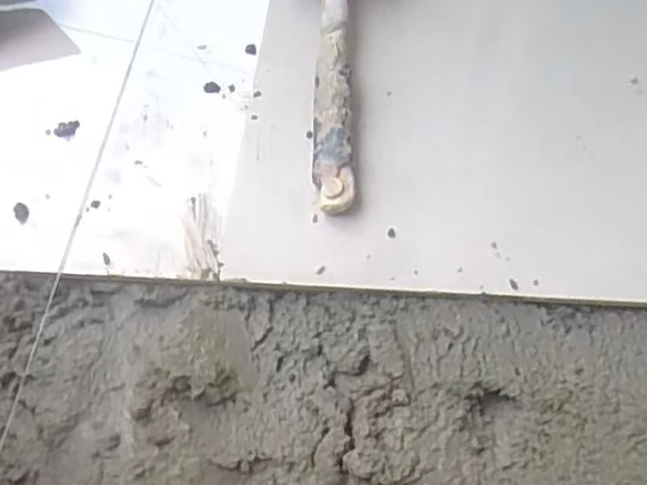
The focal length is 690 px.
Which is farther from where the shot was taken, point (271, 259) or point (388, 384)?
point (271, 259)

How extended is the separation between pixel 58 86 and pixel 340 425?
0.381 meters

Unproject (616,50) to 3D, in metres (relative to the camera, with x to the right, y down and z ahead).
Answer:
(0.263, -0.172, 0.596)

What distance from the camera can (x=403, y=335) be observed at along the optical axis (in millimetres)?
454

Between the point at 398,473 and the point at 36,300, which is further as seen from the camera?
the point at 36,300

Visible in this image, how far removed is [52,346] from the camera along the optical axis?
464 mm

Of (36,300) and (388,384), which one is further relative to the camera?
(36,300)

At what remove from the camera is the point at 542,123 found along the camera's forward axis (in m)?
0.531

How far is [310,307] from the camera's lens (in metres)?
0.474

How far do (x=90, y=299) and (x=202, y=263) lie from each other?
8.1 cm

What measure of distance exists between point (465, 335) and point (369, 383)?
73mm

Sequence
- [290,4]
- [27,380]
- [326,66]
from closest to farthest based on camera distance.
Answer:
[27,380], [326,66], [290,4]

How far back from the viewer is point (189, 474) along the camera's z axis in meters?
0.401

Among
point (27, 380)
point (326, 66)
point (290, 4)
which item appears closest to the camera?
point (27, 380)

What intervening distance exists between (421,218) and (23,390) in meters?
0.288

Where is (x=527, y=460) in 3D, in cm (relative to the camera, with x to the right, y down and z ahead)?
(12.2, 12.9, 41.3)

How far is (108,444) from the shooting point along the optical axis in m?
0.419

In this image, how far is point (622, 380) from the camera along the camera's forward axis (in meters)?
0.435

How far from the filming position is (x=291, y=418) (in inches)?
16.85

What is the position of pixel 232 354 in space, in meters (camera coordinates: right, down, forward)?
(-0.058, 0.071, 0.447)

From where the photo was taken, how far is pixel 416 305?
0.466 m
